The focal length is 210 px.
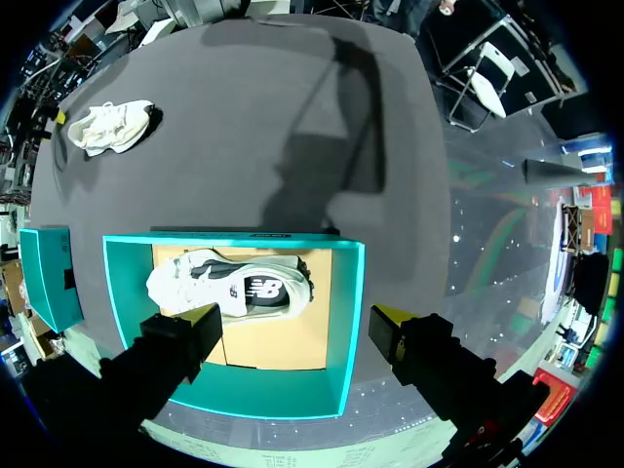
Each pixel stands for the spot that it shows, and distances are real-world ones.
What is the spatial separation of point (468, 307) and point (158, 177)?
6.509 ft

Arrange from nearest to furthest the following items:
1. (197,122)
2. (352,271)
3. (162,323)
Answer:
(162,323) → (352,271) → (197,122)

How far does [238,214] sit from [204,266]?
4.41 inches

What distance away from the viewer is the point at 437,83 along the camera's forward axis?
1.12 metres

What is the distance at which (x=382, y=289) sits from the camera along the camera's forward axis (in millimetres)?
378

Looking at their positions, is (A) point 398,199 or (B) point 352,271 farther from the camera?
(A) point 398,199

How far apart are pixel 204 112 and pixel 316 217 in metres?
0.32

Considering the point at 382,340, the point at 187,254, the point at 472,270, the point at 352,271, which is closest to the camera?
the point at 382,340

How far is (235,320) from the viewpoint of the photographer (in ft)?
0.86

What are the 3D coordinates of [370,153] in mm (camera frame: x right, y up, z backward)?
(126, 153, -364)

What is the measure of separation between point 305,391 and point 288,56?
0.70 metres

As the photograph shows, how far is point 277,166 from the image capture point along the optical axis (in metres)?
0.35

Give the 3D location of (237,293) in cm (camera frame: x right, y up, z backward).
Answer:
(-9.0, -8.2, -25.9)

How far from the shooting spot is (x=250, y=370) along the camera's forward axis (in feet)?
1.15

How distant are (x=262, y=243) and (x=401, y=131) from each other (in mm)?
370

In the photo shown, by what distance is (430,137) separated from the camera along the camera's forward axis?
0.37 meters

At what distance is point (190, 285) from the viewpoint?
0.26 m

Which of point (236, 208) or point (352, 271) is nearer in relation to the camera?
point (352, 271)

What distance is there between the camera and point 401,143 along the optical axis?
36.8 cm

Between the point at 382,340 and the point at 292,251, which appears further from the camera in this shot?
the point at 292,251

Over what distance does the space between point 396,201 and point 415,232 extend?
3.07 inches

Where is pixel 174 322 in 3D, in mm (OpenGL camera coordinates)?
(-54, -37, -68)

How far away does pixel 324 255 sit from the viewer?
0.36 metres
